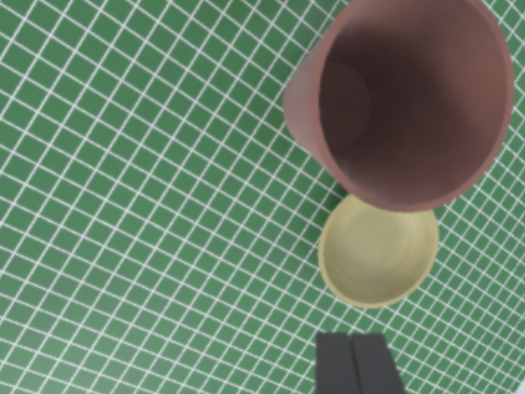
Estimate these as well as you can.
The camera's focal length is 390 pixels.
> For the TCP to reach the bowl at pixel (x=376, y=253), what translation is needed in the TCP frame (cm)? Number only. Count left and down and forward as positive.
(-2.8, -0.3, 12.8)
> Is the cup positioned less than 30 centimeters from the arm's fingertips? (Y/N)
Y
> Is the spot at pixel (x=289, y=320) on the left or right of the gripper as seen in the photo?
left
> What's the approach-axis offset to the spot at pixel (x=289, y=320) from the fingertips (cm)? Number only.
12.2
